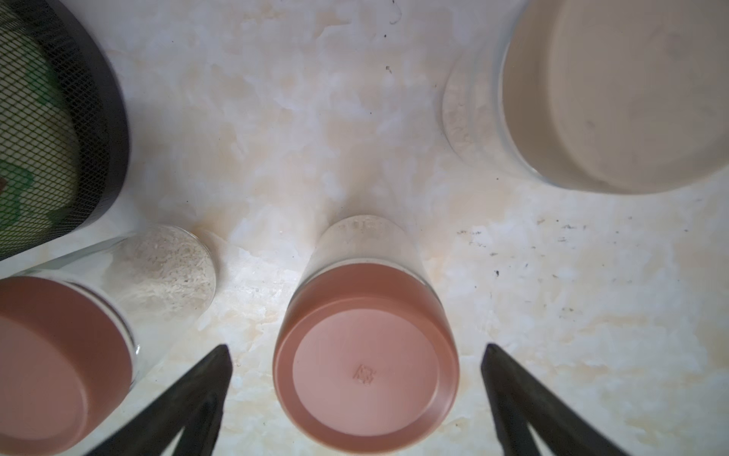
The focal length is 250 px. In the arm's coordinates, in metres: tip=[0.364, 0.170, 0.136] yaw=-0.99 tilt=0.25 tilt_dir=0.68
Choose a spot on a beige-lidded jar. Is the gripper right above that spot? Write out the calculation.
Beige-lidded jar: at (615, 90)
Going straight down, the gripper lands at: (358, 343)
Offset right in the picture: about 0.082 m
Offset up in the picture: about 0.090 m
Picture right, in the arm's axes = (cos(yaw), sin(yaw)) = (cos(-0.99), sin(-0.99)) = (0.549, -0.836)
Picture up, in the arm's axes = (-sin(yaw), cos(yaw)) = (0.836, 0.549)
Move = offset right * picture right + offset up * picture up = 0.082 * (0.549, -0.836) + 0.090 * (0.836, 0.549) = (0.120, -0.019) m
Target = tip + move = (0.364, 0.170) + (0.120, -0.019) = (0.484, 0.151) m
Length of the move = sqrt(0.120^2 + (-0.019)^2) = 0.121 m
Lined up (within 0.02 m)? 0.121 >= 0.02, so no
